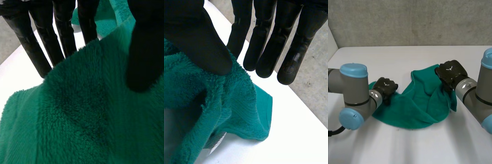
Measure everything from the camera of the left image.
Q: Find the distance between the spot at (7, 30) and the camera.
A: The depth is 528 mm.
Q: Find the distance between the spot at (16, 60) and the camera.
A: The depth is 496 mm.
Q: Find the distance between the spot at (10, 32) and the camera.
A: The depth is 536 mm.
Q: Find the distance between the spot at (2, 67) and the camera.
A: The depth is 511 mm.
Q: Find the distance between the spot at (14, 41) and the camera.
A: The depth is 552 mm.
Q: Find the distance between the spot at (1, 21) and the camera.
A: The depth is 511 mm.
